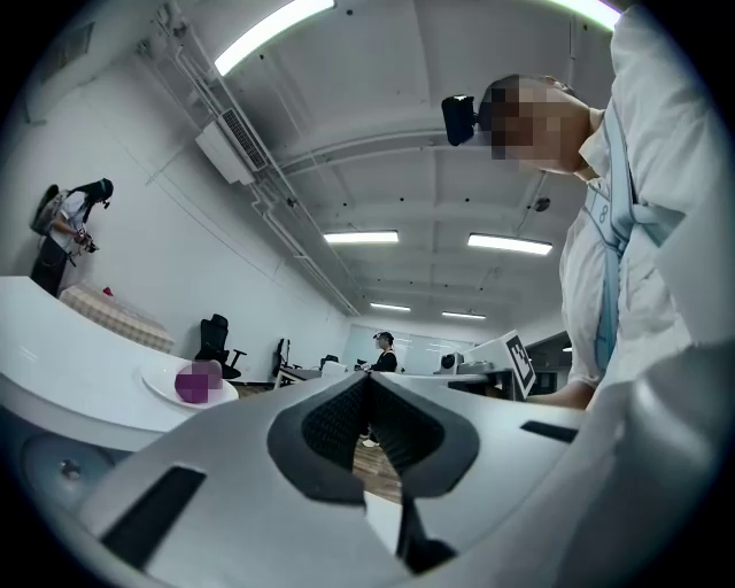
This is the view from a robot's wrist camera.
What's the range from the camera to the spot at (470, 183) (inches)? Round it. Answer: 84 inches
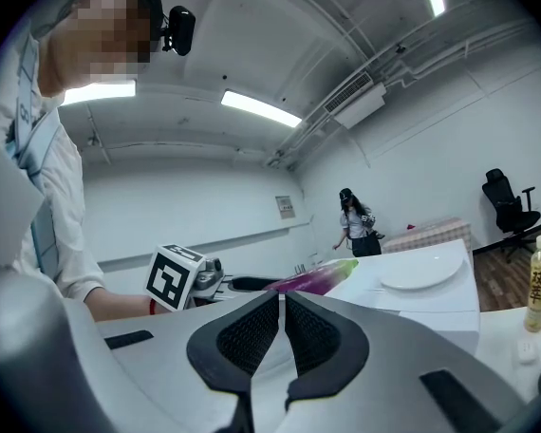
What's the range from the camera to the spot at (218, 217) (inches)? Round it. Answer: 98 inches
